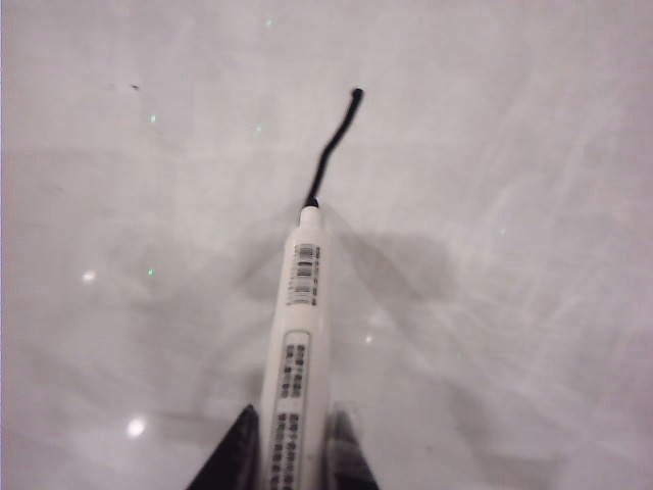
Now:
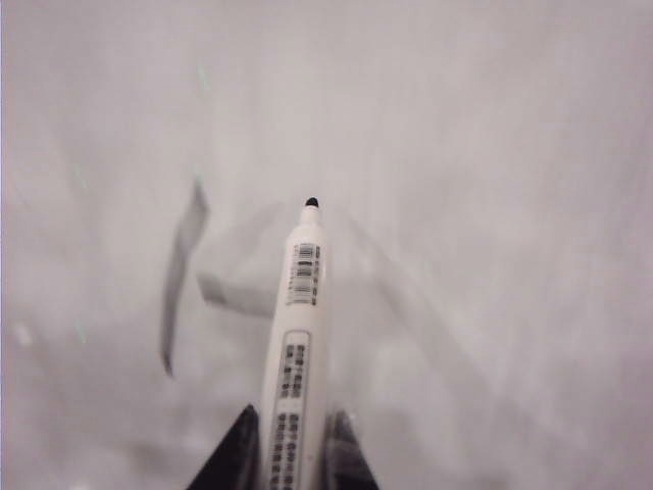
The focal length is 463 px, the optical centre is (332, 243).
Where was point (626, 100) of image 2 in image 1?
out of view
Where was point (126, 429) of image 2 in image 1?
[233, 367]
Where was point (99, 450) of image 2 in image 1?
[202, 388]
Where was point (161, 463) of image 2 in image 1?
hidden
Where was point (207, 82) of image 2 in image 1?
out of view
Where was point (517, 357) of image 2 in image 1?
out of view
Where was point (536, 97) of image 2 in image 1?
out of view
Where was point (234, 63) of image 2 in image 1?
out of view
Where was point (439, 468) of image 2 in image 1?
[604, 435]
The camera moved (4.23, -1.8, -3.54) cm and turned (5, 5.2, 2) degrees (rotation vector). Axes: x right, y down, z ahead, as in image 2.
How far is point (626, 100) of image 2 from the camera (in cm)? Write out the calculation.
Match in image 1: out of view, so can't triangulate
Estimated depth ≈ 16.1 cm
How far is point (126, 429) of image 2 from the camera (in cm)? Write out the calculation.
Match in image 1: (233, 367)
Lens distortion: small
Without the rotation = (233, 367) rotated by (-5, -5.2, -2) degrees = (190, 419)
Shift in x = 190 - 126 = 64 px
Pixels from centre = 190 - 332 = -142 px
Depth = (focal length * move right - pixels from centre * move ahead) / shift = (463 * 4.23 - (-142) * (-3.54)) / 64 = (1958.49 - 502.68) / 64 = 1455.81 / 64 = 22.7 cm
